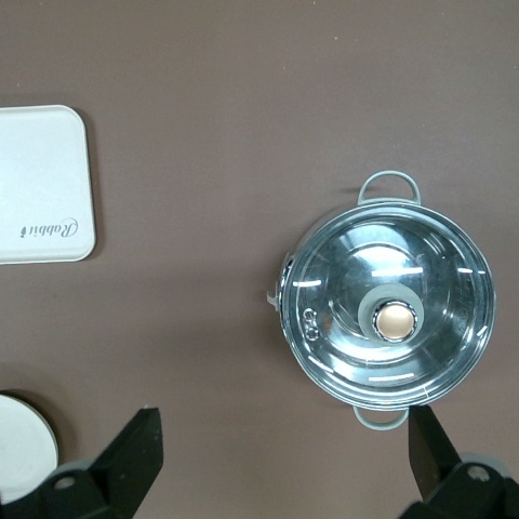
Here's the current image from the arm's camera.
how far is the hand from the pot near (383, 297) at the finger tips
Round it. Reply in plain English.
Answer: Straight-line range from the fingertips to the pot near (383, 297): 28 centimetres.
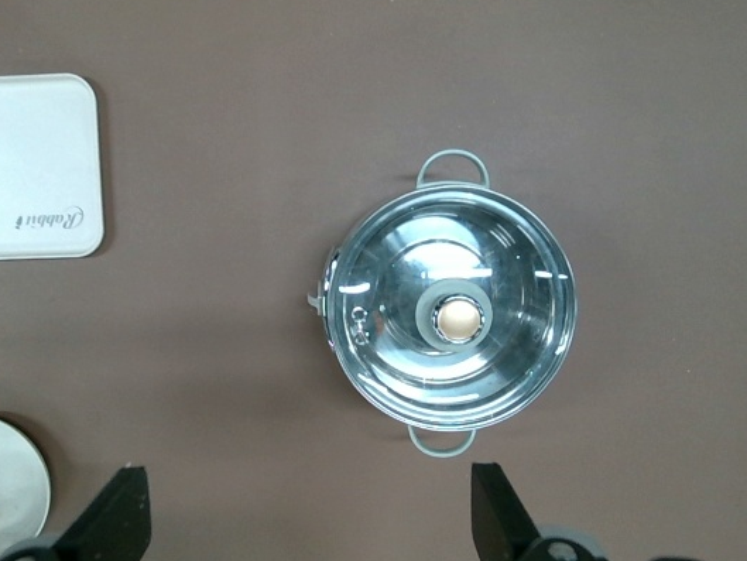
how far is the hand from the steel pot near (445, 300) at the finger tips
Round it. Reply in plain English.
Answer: Straight-line range from the fingertips to the steel pot near (445, 300): 33 centimetres.
